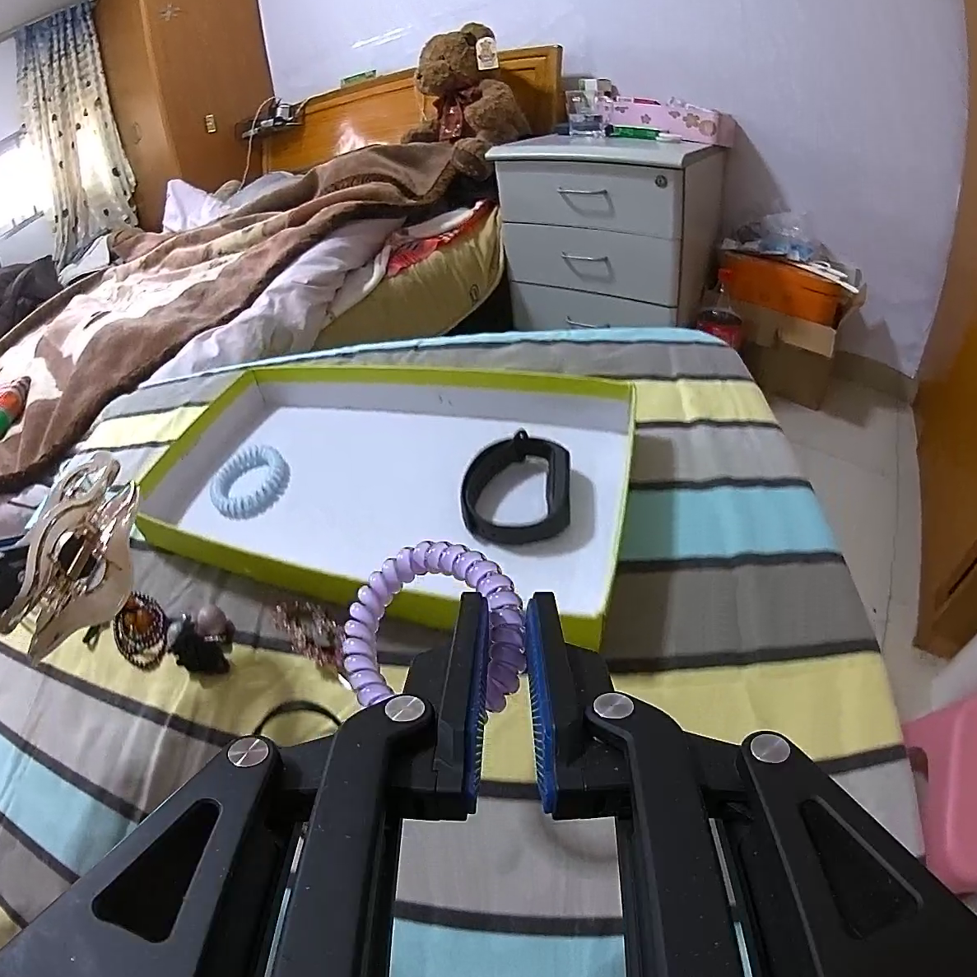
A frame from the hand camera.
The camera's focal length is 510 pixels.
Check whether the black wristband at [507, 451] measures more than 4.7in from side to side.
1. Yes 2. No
2. No

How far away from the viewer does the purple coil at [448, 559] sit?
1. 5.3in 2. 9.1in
1. 5.3in

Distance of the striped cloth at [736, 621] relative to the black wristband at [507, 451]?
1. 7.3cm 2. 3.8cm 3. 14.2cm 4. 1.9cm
3. 14.2cm

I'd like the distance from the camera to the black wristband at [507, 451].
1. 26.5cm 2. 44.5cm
1. 26.5cm

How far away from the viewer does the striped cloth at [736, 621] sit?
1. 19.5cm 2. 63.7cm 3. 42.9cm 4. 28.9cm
1. 19.5cm

